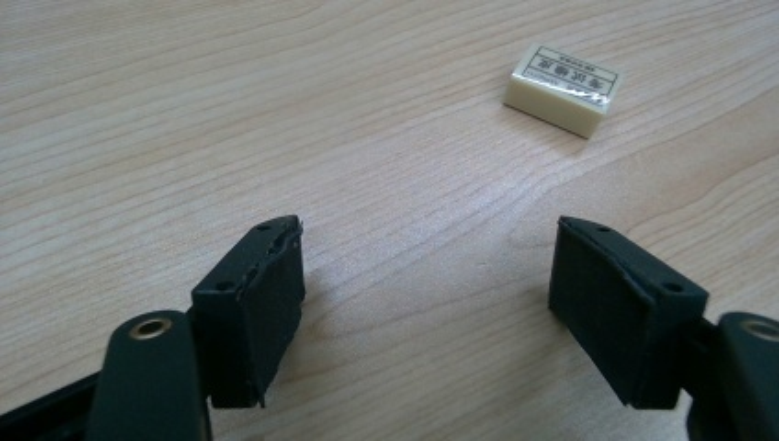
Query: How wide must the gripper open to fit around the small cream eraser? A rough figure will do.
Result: Approximately 3 centimetres
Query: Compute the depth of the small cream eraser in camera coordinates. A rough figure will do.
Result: Approximately 13 centimetres
